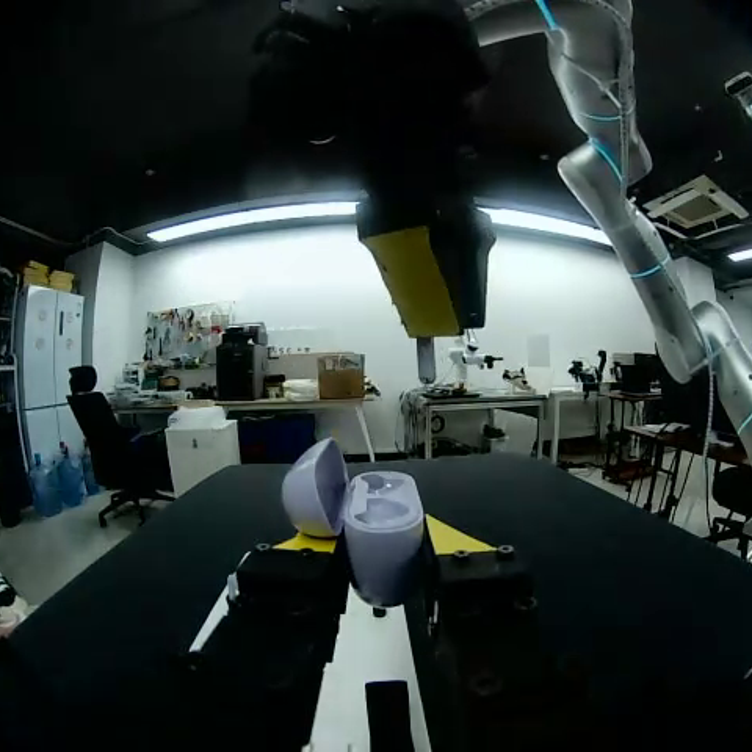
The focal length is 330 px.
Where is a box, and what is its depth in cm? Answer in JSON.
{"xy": [340, 368], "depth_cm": 247.7}
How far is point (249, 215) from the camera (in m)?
2.525
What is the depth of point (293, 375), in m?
2.862
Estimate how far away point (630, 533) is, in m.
0.298
